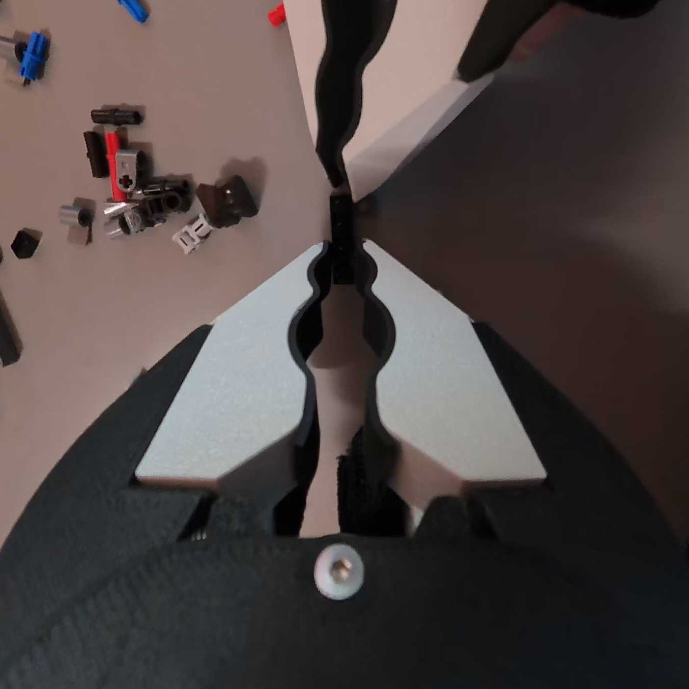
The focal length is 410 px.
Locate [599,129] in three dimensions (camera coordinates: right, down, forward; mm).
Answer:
(87, -74, 131)

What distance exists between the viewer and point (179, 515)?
63 mm

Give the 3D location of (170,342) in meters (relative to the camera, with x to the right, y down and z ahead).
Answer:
(-0.071, -0.002, 0.168)

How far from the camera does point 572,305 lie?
0.15m

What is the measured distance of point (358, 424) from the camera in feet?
0.57

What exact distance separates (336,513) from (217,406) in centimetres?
12.9

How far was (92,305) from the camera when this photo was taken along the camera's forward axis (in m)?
0.16

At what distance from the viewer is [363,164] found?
11.1 centimetres

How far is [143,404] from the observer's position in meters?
0.08

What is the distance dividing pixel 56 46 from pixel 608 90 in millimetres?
193

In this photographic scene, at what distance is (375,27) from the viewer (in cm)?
9.6

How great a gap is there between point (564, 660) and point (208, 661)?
3.7cm

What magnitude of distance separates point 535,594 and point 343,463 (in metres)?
0.13

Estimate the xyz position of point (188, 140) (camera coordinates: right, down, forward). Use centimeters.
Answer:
(-5.8, -7.5, 14.0)

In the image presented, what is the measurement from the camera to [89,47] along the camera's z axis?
13.1cm

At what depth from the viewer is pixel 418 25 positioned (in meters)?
0.07

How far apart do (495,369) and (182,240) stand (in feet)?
0.39
